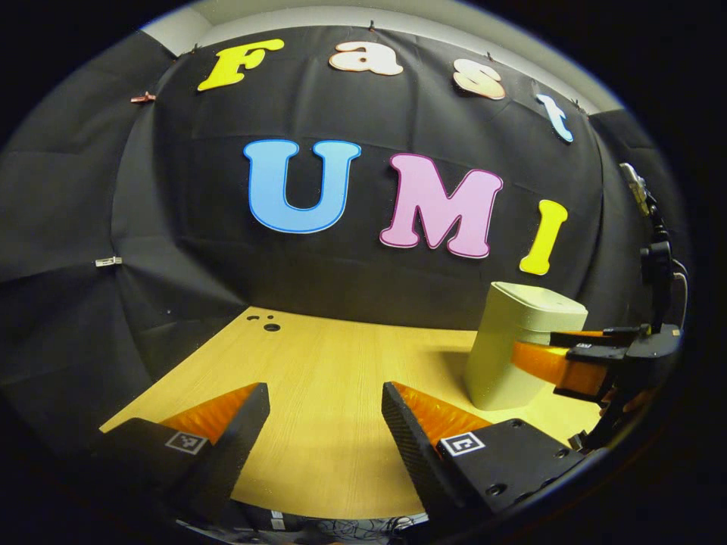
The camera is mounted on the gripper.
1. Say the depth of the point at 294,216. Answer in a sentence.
The point at 294,216 lies at roughly 65.2 cm from the camera.
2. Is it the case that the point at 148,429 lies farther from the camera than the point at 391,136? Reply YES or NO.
NO.
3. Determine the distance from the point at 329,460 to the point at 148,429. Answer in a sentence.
A straight line from the point at 329,460 to the point at 148,429 would be 34.4 cm long.
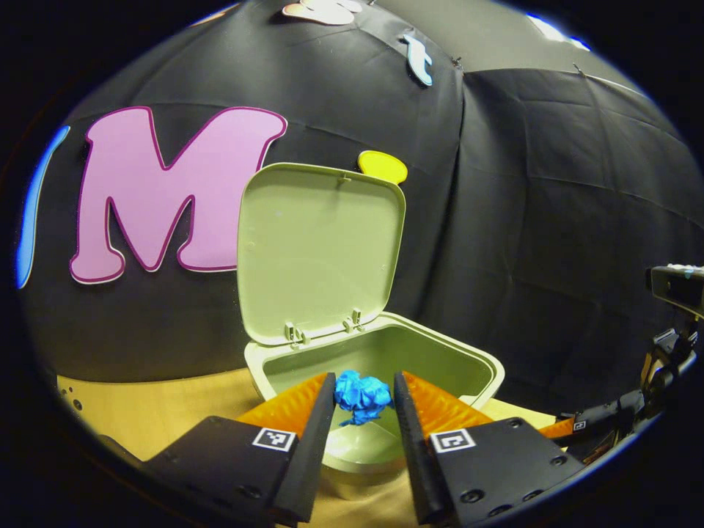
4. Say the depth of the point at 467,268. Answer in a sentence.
The point at 467,268 lies at roughly 62.6 cm from the camera.
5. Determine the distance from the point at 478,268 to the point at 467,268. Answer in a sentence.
A straight line from the point at 478,268 to the point at 467,268 would be 3.5 cm long.
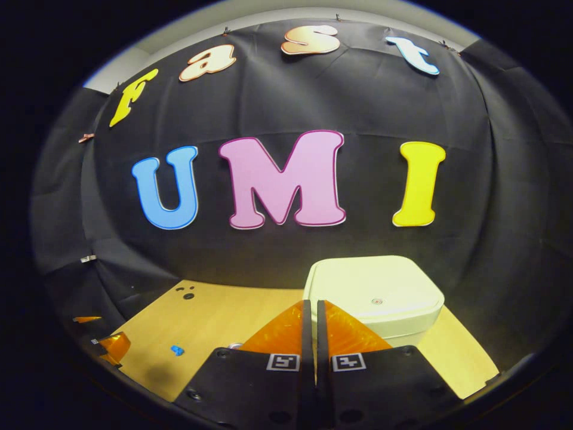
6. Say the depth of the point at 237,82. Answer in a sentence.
The point at 237,82 lies at roughly 44.3 cm from the camera.
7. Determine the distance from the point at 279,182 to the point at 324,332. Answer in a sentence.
A straight line from the point at 279,182 to the point at 324,332 would be 47.8 cm long.
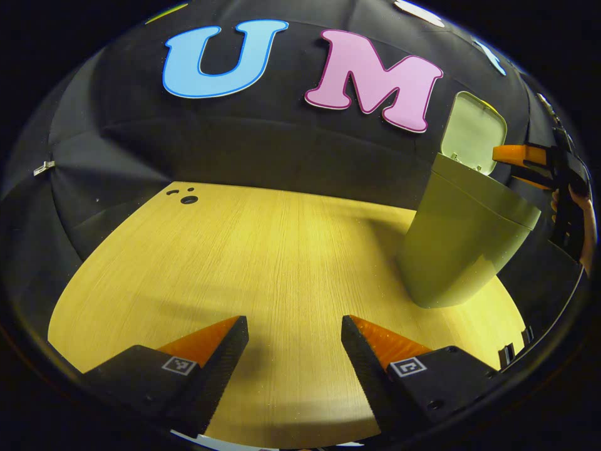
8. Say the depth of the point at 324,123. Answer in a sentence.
The point at 324,123 lies at roughly 45.1 cm from the camera.
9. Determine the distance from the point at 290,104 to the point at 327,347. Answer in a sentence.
A straight line from the point at 290,104 to the point at 327,347 would be 56.6 cm long.
